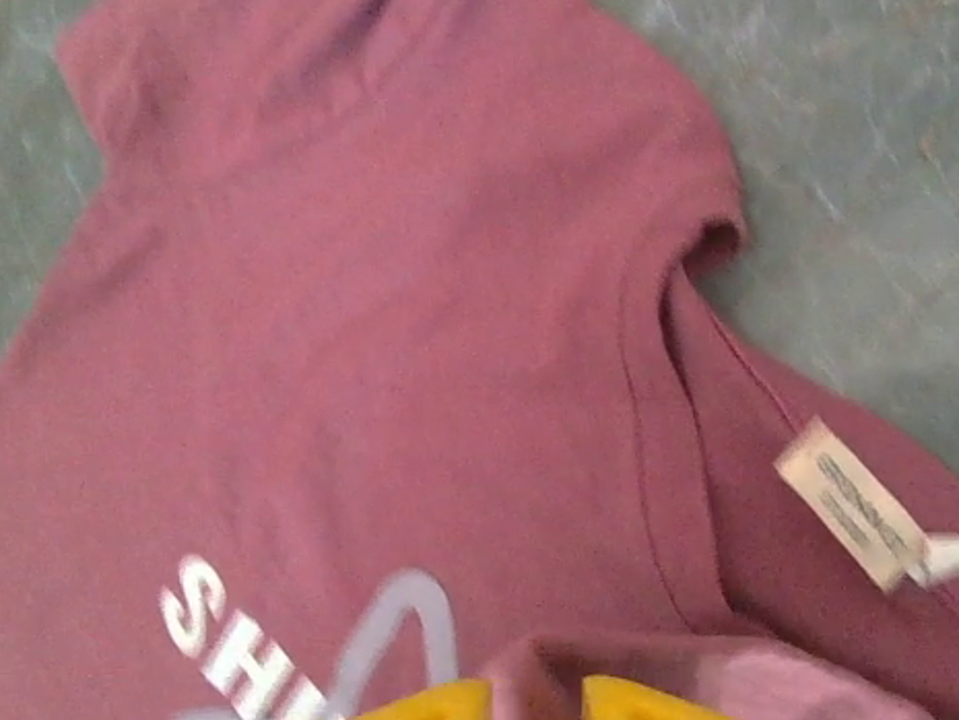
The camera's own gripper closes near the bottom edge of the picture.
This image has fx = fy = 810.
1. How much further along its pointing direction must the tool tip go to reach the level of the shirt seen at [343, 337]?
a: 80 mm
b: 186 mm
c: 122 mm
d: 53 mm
b: 186 mm
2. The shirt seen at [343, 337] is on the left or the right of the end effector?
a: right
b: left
b: left
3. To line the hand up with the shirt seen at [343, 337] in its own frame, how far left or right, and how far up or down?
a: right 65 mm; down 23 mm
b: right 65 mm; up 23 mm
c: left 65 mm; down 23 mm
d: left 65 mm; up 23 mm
c: left 65 mm; down 23 mm
